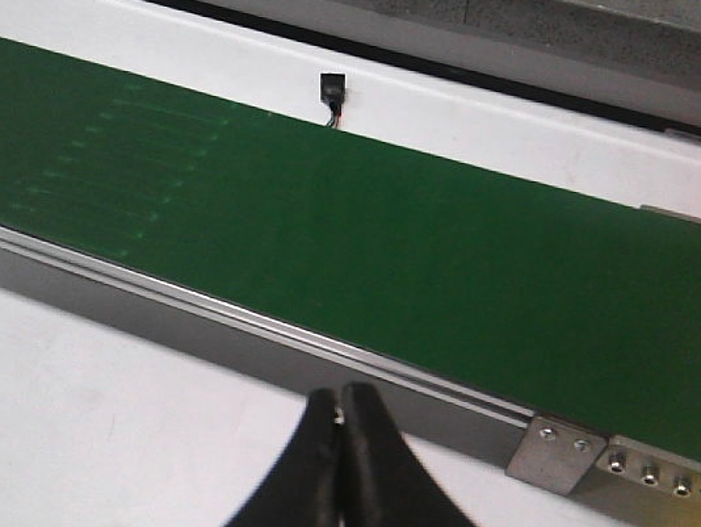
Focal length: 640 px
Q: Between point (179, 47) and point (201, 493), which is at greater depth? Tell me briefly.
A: The farther one is point (179, 47).
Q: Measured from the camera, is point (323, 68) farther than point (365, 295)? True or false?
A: True.
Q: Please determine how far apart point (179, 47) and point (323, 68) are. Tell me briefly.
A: About 133 millimetres.
